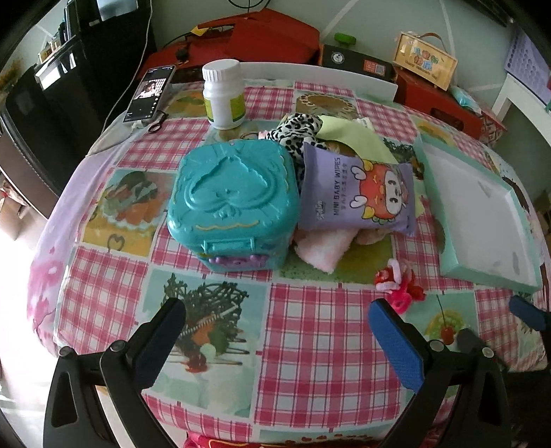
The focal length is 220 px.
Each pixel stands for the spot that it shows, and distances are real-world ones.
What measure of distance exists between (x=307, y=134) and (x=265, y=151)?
0.044m

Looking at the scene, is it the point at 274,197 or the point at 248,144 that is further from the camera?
the point at 248,144

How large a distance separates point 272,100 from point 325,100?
3.88 inches

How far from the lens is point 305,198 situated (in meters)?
0.145

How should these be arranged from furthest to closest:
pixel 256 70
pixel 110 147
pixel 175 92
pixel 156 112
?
1. pixel 256 70
2. pixel 175 92
3. pixel 156 112
4. pixel 110 147

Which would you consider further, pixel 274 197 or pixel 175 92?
pixel 175 92

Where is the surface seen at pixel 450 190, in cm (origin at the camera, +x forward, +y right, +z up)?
(24.7, 26.6, 5.6)

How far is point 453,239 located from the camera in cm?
20.2

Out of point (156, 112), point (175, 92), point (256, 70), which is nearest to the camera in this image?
point (156, 112)

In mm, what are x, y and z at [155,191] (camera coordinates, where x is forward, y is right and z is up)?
(233, -145, 41)

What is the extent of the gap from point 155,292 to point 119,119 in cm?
39.4

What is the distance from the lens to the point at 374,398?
4.70 inches

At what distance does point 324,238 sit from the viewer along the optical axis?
0.518ft

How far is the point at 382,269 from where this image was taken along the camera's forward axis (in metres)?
0.189

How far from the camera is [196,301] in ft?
0.566

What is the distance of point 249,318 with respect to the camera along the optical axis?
0.543 ft

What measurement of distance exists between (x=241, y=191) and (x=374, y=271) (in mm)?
146

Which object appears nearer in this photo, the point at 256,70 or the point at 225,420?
the point at 225,420

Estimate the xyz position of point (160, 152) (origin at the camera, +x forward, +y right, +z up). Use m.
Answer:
(0.271, -0.167, 0.106)

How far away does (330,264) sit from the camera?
16.1 cm

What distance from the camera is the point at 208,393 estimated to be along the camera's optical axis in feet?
0.410

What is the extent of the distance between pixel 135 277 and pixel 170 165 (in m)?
0.153
